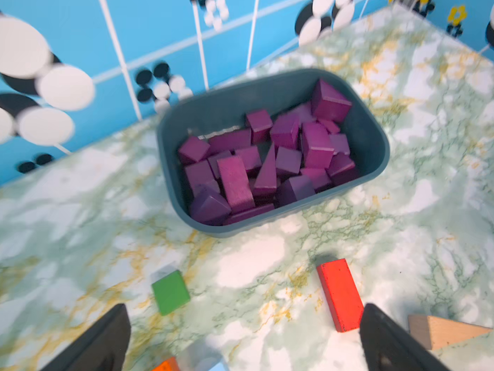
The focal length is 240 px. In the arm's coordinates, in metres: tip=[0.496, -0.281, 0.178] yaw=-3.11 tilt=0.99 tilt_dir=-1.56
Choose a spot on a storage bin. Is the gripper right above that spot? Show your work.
Storage bin: pixel (241, 96)
Spot straight below the gripper: (234, 321)
Error right in the image ~ 0.007 m
Error up in the image ~ 0.238 m
Image right, in the arm's axes = (cos(yaw), sin(yaw)) = (cos(-3.11), sin(-3.11)) = (-1.000, -0.032)
Image up, in the arm's axes = (-sin(yaw), cos(yaw)) = (0.032, -1.000)
Move = error right * image right + error up * image up = 0.007 * (-1.000, -0.032) + 0.238 * (0.032, -1.000) = (0.001, -0.238) m
New position = tip + move = (0.496, -0.281) + (0.001, -0.238) = (0.497, -0.519) m
Length of the move = sqrt(0.001**2 + (-0.238)**2) = 0.238 m
Lined up (within 0.02 m)? 0.238 >= 0.02, so no
